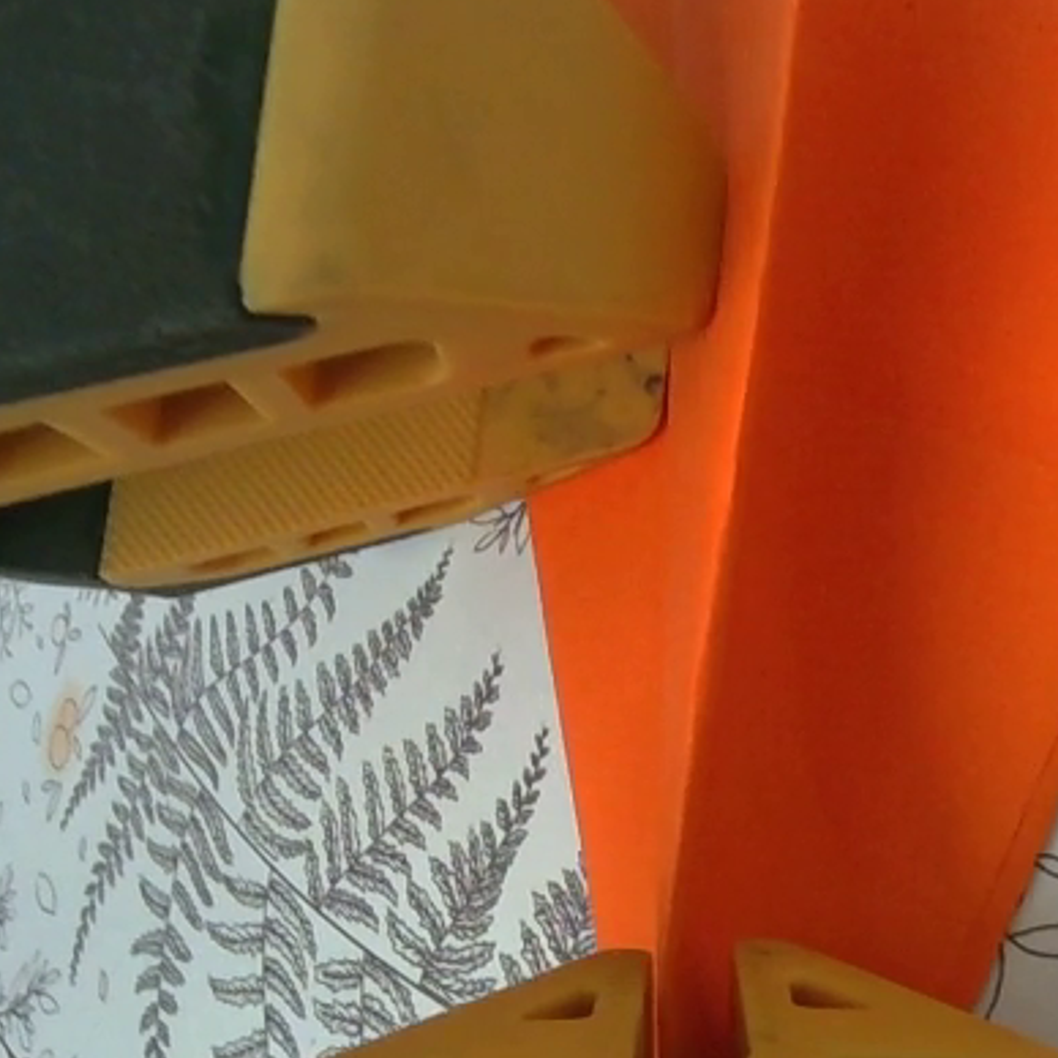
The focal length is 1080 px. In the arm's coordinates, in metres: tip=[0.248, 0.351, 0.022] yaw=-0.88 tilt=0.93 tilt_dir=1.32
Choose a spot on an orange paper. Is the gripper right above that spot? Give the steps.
Orange paper: pixel (843, 612)
Spot straight below the gripper: (693, 1000)
Offset right in the picture ≈ 0.016 m
Offset up in the picture ≈ 0.033 m
Picture right, in the arm's axes = (cos(yaw), sin(yaw)) = (cos(-0.88), sin(-0.88)) = (0.637, -0.771)
Picture up, in the arm's axes = (-sin(yaw), cos(yaw)) = (0.771, 0.637)
Move = offset right × picture right + offset up × picture up = 0.016 × (0.637, -0.771) + 0.033 × (0.771, 0.637) = (0.036, 0.009) m
New position = tip + move = (0.248, 0.351) + (0.036, 0.009) = (0.284, 0.360) m
Distance to move = √(0.036² + 0.009²) = 0.037 m
Lined up (within 0.02 m)? 0.037 ≥ 0.02, so no
